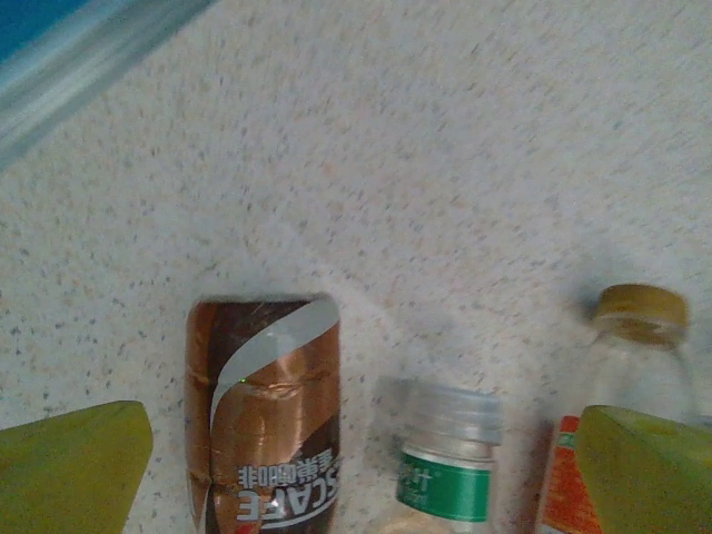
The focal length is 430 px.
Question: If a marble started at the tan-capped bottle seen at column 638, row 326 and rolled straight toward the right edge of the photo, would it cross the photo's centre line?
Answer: No.

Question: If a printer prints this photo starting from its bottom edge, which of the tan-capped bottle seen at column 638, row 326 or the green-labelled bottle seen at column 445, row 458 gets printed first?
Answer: The green-labelled bottle.

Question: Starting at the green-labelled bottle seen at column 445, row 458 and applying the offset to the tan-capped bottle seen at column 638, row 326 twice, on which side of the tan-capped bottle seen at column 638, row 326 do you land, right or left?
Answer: Right.

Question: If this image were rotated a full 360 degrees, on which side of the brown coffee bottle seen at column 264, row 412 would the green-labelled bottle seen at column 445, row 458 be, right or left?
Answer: Right.

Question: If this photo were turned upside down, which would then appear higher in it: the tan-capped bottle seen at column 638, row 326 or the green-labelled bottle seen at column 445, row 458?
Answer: The green-labelled bottle.

